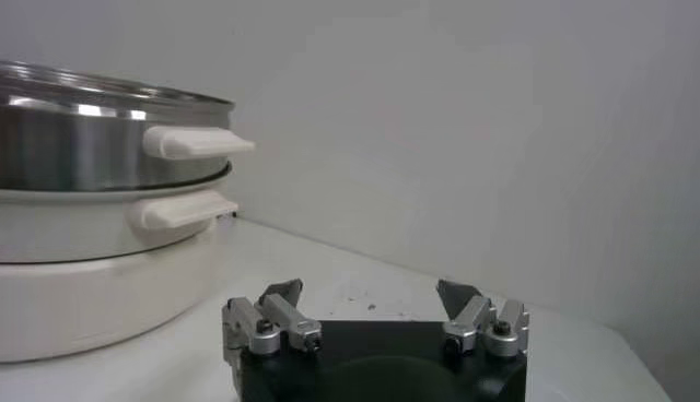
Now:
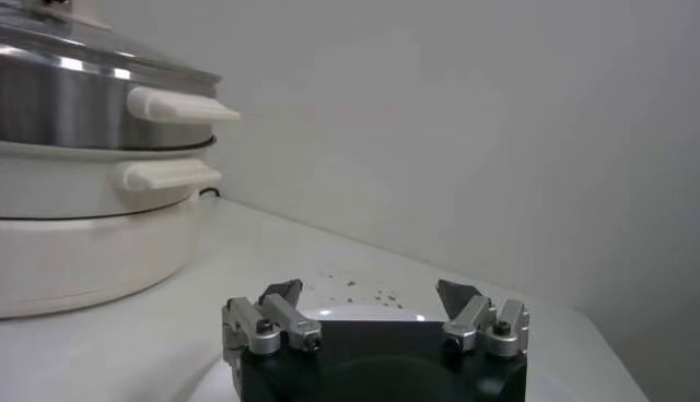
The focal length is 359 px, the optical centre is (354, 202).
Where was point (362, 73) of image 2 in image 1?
[376, 91]
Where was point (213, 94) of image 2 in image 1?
[227, 124]
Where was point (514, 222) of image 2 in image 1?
[539, 238]
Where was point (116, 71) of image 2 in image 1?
[132, 113]
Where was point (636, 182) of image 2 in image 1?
[669, 195]
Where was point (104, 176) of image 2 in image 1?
[122, 216]
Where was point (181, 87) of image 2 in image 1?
[195, 123]
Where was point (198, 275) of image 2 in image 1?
[217, 305]
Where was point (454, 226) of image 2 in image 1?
[475, 243]
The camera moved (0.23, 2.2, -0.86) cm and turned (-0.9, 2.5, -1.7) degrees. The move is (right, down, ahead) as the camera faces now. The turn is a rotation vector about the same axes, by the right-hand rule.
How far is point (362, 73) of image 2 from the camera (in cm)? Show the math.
In image 1: (376, 91)
Lens distortion: small
Corrected for the turn = (376, 91) rotated by (0.9, -2.5, 1.7) degrees = (364, 85)
Shift in y = 85 - 73 = 12 px
Pixels from centre = 85 - 202 = -117 px
Depth = (focal length · move down - pixels from centre · move ahead) / shift = (359 · 2.2 - (-117) · (-0.86)) / 12 = (789.8 - 100.62) / 12 = 689.18 / 12 = 57.4 cm
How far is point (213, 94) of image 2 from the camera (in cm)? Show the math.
In image 1: (227, 124)
Lens distortion: small
Corrected for the turn = (227, 124) rotated by (0.9, -2.5, 1.7) degrees = (211, 113)
Shift in y = 113 - 94 = 19 px
Pixels from centre = 113 - 202 = -89 px
Depth = (focal length · move down - pixels from centre · move ahead) / shift = (359 · 2.2 - (-89) · (-0.86)) / 19 = (789.8 - 76.54) / 19 = 713.26 / 19 = 37.5 cm
